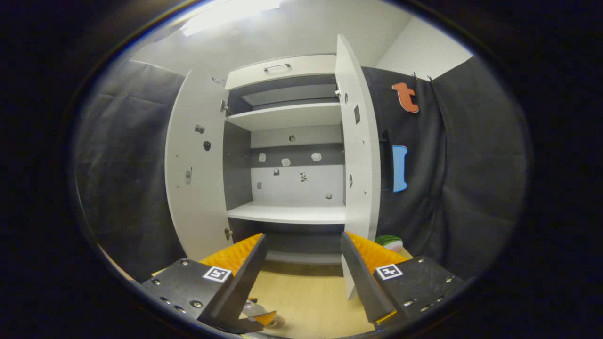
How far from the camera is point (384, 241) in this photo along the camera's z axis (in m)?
0.654

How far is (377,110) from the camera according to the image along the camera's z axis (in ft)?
2.550

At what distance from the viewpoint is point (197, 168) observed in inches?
15.48

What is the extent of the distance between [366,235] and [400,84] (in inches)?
44.70

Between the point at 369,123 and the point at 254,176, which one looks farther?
the point at 254,176

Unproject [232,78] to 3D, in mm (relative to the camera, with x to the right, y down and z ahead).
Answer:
(-324, -499, 518)

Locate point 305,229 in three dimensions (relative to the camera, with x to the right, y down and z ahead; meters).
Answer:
(0.020, 0.394, 0.877)

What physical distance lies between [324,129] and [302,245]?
739 millimetres

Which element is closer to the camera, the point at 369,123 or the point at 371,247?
the point at 371,247

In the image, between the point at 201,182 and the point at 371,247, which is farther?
the point at 201,182

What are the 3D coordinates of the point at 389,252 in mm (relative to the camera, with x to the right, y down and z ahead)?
(70, 72, 91)

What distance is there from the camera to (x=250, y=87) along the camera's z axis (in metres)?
0.548

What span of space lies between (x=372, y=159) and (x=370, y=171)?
0.022m

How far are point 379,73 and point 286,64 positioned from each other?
734 millimetres

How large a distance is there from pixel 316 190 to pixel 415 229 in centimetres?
86.2

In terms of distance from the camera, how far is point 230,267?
7.7 cm

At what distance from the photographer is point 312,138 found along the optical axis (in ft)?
2.524

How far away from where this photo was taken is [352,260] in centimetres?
10.3

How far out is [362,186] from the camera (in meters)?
0.284

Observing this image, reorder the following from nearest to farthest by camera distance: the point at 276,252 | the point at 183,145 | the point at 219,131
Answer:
the point at 183,145 → the point at 219,131 → the point at 276,252

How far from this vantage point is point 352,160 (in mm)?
377

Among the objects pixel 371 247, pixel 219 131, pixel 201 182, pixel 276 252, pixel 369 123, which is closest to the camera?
pixel 371 247

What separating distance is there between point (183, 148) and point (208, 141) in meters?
0.128
